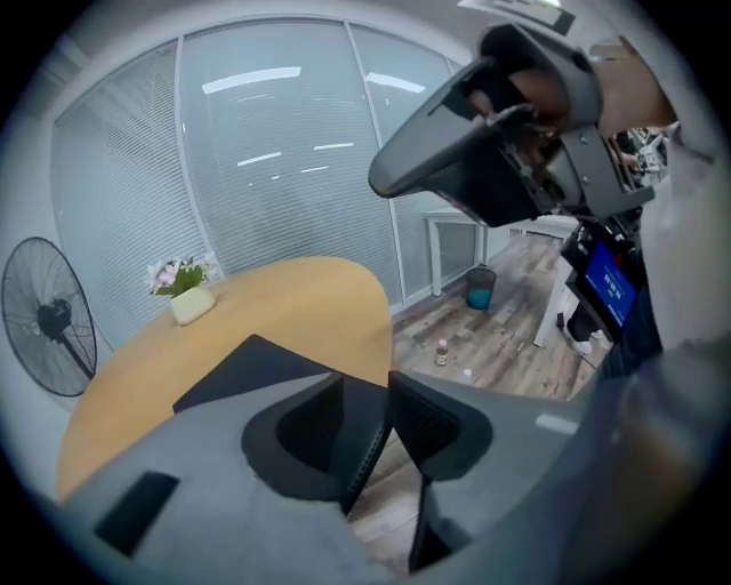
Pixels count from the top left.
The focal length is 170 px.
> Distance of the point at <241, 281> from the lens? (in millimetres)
About 554 millimetres.
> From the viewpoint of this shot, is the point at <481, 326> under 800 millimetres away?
No.
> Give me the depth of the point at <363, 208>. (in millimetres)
About 1028 millimetres.
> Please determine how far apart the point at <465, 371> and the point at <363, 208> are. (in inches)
About 45.0 inches.
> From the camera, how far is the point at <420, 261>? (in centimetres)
About 141.5 centimetres.
